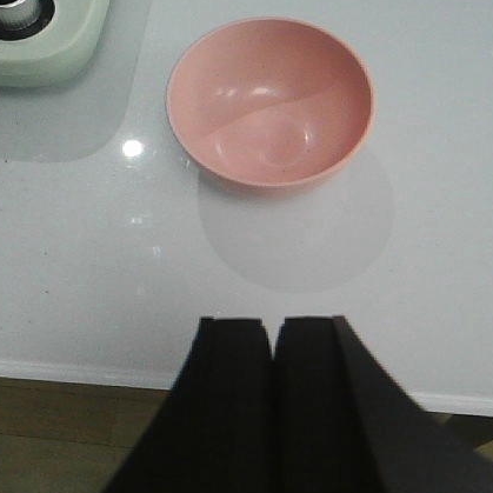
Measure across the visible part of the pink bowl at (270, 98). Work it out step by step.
Physical span ~ 13.5 cm
Edge pixels: (167, 102), (372, 102)
Span in pixels = 372 - 167 = 205 px
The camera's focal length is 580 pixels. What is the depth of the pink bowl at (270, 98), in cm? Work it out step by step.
Depth = focal length * physical span / span in pixels = 580 * 13.5 / 205 = 38.2 cm
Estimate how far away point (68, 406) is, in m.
1.099
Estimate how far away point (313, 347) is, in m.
0.103
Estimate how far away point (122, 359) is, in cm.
35.6
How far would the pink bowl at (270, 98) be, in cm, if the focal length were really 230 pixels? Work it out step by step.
Depth = focal length * physical span / span in pixels = 230 * 13.5 / 205 = 15.1 cm
